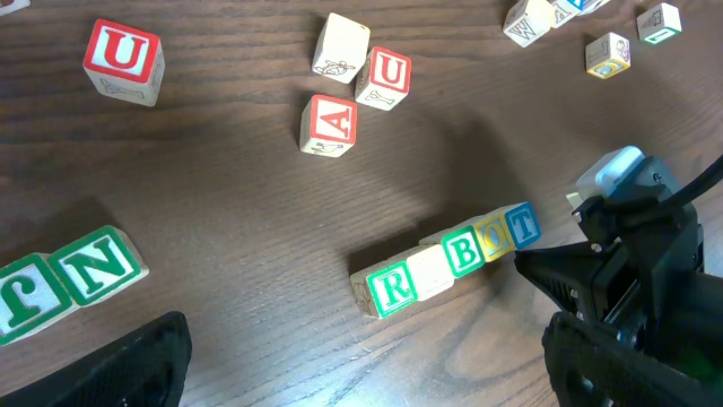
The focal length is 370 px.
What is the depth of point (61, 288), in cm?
16.6
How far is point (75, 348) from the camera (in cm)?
18.9
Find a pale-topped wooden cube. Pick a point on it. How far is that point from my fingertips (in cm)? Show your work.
Where the fingertips would meet: pixel (360, 334), depth ≈ 9.5 cm
Pale-topped wooden cube: pixel (342, 44), depth ≈ 24.5 cm
Forward = object depth - fingertip depth = 24.5 - 9.5 = 15.0 cm
Right of the fingertips ≈ -1.3 cm
Down from the fingertips ≈ -14.1 cm
Straight-line distance = √(forward² + right² + down²) = √(15.0² + (-1.3)² + (-14.1)²) = 20.6 cm
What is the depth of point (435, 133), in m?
0.301
